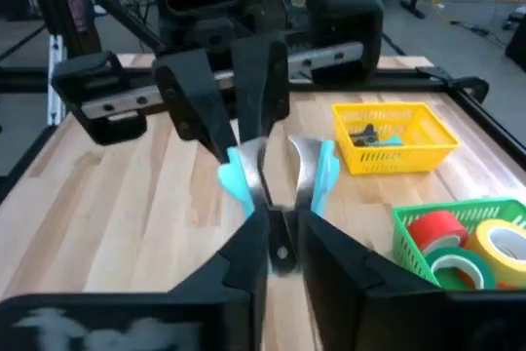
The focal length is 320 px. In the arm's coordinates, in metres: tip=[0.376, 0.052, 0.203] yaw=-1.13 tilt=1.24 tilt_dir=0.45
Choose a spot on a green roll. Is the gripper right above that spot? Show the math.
Green roll: at (448, 257)
Spot straight below the gripper: (288, 238)
Offset right in the picture ≈ 0.168 m
Offset up in the picture ≈ 0.111 m, ignoring height (the point only appears below the landing spot because of the viewpoint)
Picture right, in the arm's axes = (cos(yaw), sin(yaw)) = (cos(-1.13), sin(-1.13)) = (0.427, -0.904)
Picture up, in the arm's axes = (-sin(yaw), cos(yaw)) = (0.904, 0.427)
Move = offset right × picture right + offset up × picture up = 0.168 × (0.427, -0.904) + 0.111 × (0.904, 0.427) = (0.172, -0.104) m
Goal = tip + move = (0.376, 0.052) + (0.172, -0.104) = (0.548, -0.052) m
Distance to move = √(0.172² + (-0.104)²) = 0.201 m
Lined up (within 0.02 m)? 0.201 ≥ 0.02, so no
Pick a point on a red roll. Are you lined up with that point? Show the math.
Red roll: at (437, 230)
Spot straight below the gripper: (288, 238)
Offset right in the picture ≈ 0.159 m
Offset up in the picture ≈ 0.129 m
Picture right, in the arm's axes = (cos(yaw), sin(yaw)) = (cos(-1.13), sin(-1.13)) = (0.427, -0.904)
Picture up, in the arm's axes = (-sin(yaw), cos(yaw)) = (0.904, 0.427)
Move = offset right × picture right + offset up × picture up = 0.159 × (0.427, -0.904) + 0.129 × (0.904, 0.427) = (0.185, -0.089) m
Goal = tip + move = (0.376, 0.052) + (0.185, -0.089) = (0.561, -0.037) m
Distance to move = √(0.185² + (-0.089)²) = 0.205 m
Lined up (within 0.02 m)? 0.205 ≥ 0.02, so no
